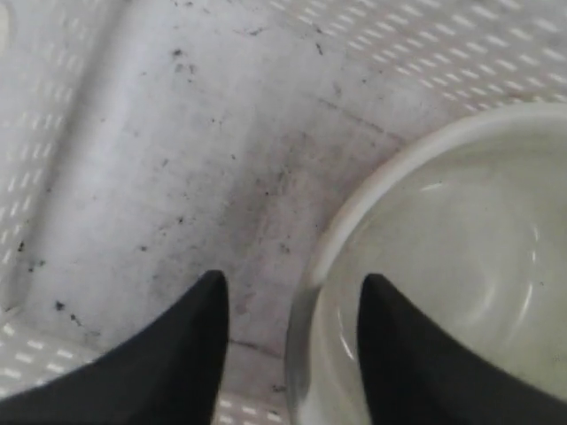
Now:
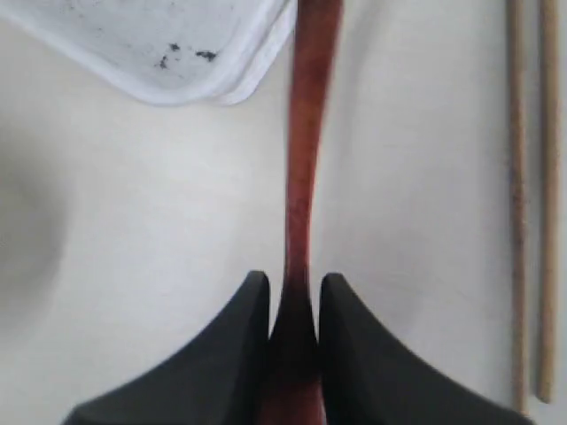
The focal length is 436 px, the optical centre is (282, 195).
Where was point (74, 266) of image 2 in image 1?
out of view
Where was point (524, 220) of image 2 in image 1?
out of view
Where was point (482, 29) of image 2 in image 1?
out of view
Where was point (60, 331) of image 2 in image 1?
out of view
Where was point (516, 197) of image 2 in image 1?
out of view
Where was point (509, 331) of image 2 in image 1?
out of view
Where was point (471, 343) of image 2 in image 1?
out of view
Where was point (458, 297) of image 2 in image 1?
out of view
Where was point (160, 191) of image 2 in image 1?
out of view
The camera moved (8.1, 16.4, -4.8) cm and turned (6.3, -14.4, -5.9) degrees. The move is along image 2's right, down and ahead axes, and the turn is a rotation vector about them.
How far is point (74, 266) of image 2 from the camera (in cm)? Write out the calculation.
In image 1: out of view, so can't triangulate
Estimated depth ≈ 21.2 cm
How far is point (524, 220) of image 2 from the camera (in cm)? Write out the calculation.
In image 1: out of view, so can't triangulate
Estimated depth ≈ 19.7 cm
